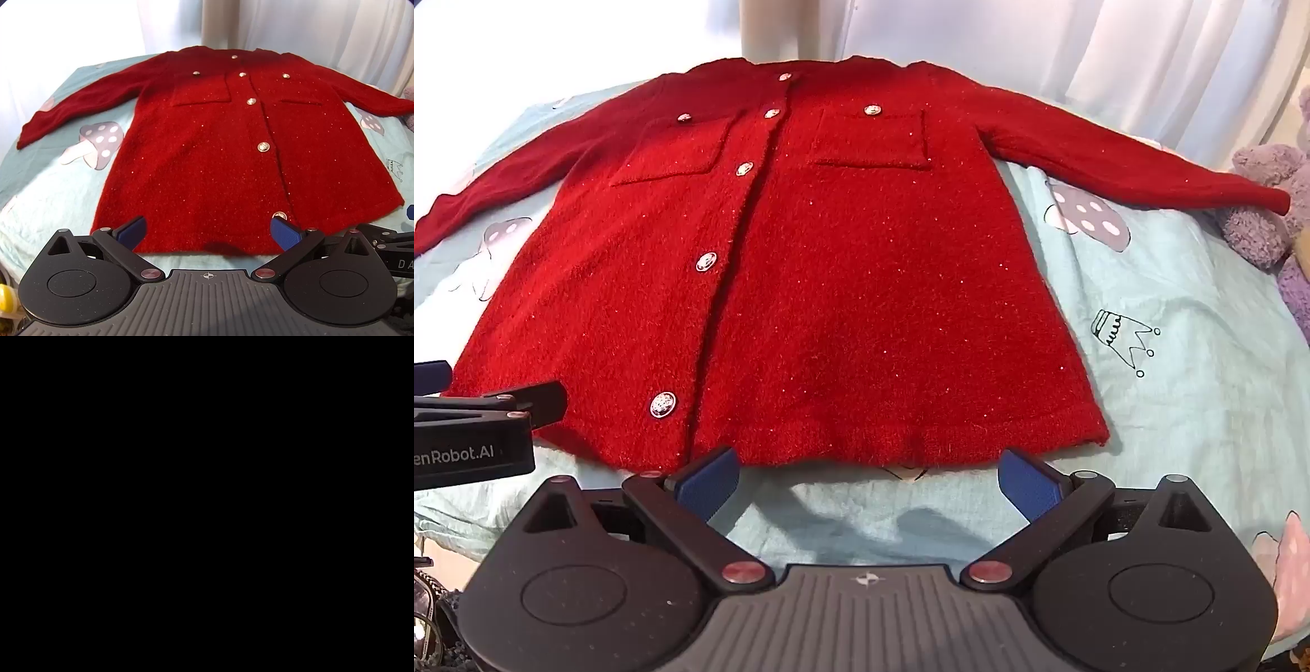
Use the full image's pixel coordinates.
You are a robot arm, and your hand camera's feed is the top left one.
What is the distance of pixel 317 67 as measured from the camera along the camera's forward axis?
18.79 inches

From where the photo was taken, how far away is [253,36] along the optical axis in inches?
21.12

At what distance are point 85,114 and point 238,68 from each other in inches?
16.06

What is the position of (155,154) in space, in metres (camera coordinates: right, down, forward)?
(-0.086, -0.025, 0.296)

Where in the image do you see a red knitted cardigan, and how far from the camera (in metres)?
(207,145), 0.301 metres

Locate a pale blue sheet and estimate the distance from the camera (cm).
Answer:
(65, 196), 26.1 cm

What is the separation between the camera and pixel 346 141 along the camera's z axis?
0.301 metres

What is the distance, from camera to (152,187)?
261mm

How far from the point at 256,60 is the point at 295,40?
23.2 cm

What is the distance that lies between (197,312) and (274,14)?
2.383ft

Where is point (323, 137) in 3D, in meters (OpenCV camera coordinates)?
(0.209, -0.059, 0.304)

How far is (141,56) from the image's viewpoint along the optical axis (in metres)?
0.556

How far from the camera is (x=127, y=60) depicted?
558mm

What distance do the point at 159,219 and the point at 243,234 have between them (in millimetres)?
107

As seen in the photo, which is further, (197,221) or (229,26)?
(229,26)

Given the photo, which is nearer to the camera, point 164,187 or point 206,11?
point 164,187

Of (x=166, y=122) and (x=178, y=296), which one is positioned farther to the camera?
(x=166, y=122)

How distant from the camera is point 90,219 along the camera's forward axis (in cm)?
23.8

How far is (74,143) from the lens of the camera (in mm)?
338

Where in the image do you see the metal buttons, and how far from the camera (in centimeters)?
(264, 147), 28.5 centimeters
